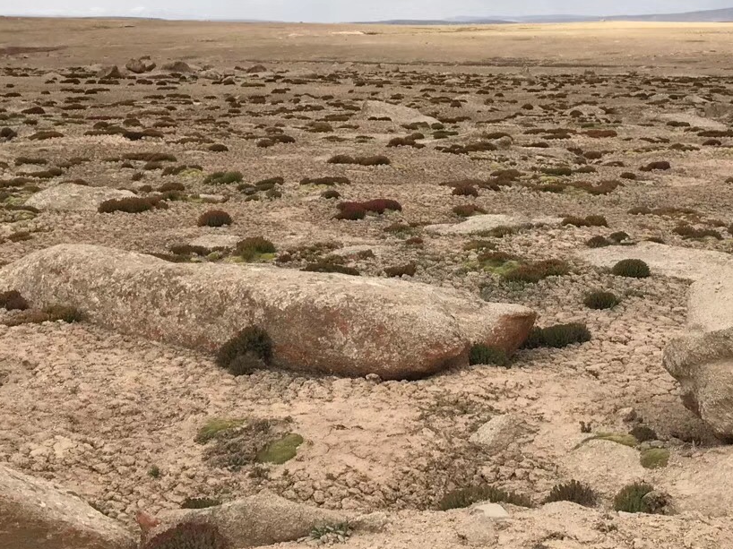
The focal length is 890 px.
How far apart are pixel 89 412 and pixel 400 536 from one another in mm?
5945

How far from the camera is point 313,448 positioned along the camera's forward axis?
12.1m

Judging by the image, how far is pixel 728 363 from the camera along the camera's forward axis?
36.0 ft

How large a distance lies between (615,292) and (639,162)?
21.9m

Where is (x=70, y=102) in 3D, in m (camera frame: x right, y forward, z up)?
(-20.44, 62.15, 11.89)

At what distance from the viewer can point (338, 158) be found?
1499 inches

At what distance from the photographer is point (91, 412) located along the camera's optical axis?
1332cm

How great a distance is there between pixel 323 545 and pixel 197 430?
4060mm

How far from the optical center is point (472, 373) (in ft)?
46.9

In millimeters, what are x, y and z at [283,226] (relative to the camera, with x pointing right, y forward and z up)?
(-2460, 26535, 1441)

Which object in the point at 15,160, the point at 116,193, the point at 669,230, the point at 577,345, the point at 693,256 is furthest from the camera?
the point at 15,160

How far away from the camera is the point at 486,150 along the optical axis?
4217 centimetres

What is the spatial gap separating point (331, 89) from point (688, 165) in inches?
1762

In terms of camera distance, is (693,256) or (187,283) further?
(693,256)

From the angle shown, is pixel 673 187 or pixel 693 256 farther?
pixel 673 187

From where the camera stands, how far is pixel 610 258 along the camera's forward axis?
21.5 m

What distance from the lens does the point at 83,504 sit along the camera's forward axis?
10042 millimetres

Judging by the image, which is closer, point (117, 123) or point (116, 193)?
point (116, 193)

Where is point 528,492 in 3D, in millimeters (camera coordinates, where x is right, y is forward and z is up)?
(2009, 10928, -2703)

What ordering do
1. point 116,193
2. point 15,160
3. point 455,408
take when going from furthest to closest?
point 15,160
point 116,193
point 455,408

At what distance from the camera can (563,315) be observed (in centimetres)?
1754

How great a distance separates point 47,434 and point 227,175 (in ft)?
72.4

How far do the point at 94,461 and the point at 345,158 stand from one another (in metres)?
27.4
